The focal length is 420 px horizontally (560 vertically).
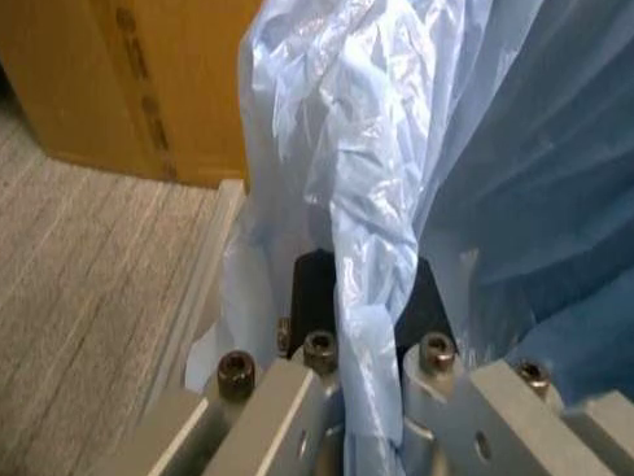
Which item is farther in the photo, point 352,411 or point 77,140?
point 77,140

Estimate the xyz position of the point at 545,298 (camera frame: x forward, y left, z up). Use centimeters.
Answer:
(24.7, -13.5, -2.7)

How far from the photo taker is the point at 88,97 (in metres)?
0.676

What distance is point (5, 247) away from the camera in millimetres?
662

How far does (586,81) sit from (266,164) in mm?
149

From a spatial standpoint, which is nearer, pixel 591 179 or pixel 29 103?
pixel 591 179

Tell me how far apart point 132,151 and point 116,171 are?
67mm

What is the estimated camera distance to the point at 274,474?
0.233ft

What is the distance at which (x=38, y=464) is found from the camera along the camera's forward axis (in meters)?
0.480

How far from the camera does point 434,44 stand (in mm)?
121

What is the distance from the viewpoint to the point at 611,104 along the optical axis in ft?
0.614

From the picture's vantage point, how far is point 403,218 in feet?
0.342

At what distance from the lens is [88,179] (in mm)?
751

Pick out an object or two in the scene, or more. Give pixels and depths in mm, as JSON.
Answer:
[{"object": "grey carpet", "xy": [25, 319], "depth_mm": 586}]

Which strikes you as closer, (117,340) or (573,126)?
(573,126)

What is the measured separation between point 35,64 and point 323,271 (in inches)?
29.14

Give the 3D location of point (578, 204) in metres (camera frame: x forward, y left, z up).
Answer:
(0.217, -0.136, 0.013)

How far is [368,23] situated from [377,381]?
70 mm
